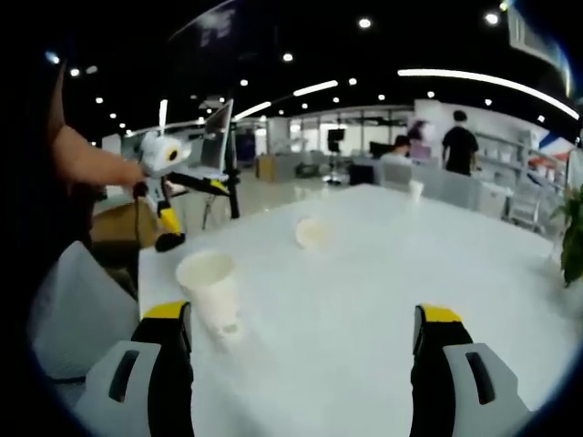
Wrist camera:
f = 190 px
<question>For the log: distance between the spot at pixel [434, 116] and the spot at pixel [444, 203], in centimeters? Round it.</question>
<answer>419 centimeters</answer>
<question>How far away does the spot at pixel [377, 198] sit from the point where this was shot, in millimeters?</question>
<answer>847 millimeters</answer>
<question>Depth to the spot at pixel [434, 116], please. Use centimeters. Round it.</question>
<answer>324 centimeters</answer>
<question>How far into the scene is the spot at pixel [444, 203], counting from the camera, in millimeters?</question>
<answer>798 millimeters</answer>
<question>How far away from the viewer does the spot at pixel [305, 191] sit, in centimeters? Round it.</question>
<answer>430 centimeters</answer>
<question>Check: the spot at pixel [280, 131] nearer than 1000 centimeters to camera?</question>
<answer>yes</answer>
